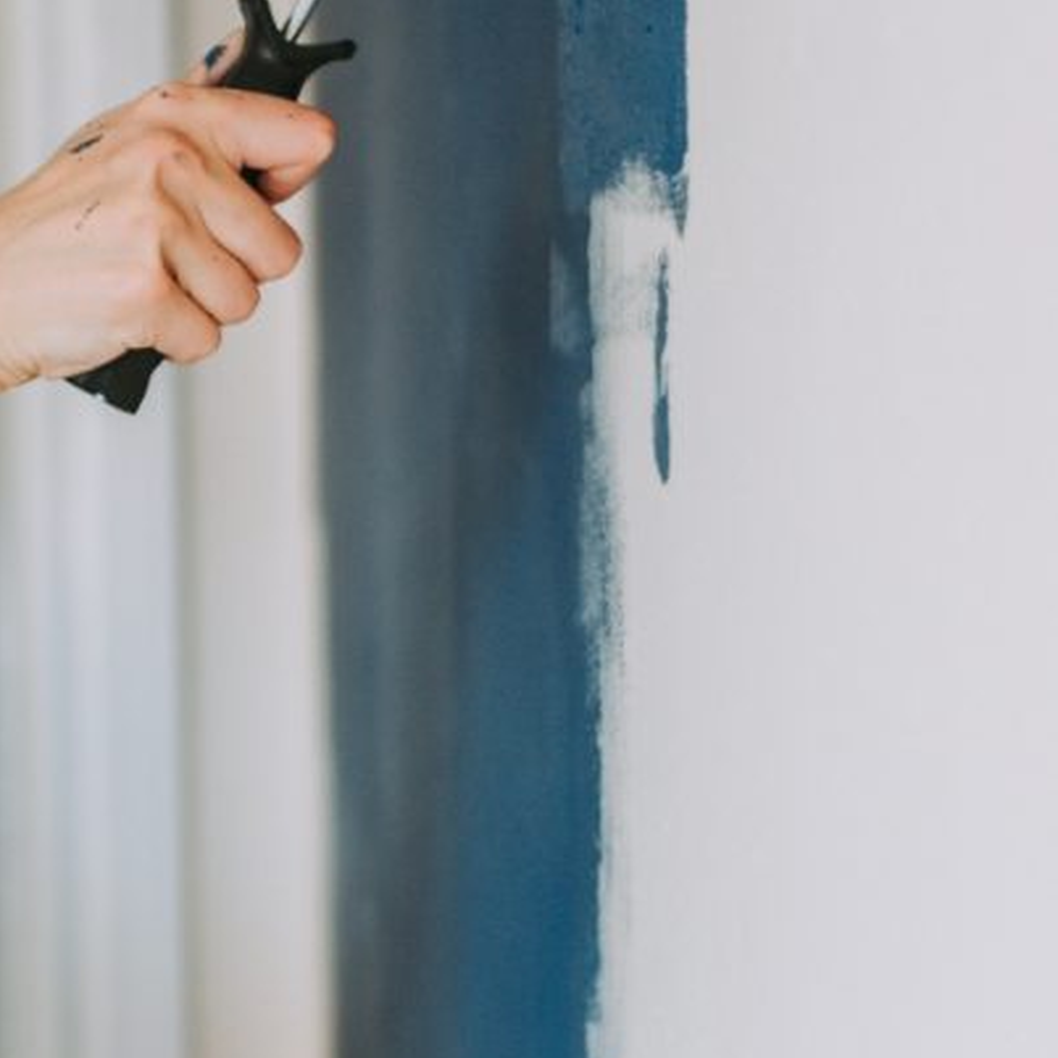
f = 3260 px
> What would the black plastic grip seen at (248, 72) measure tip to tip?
0.130 metres
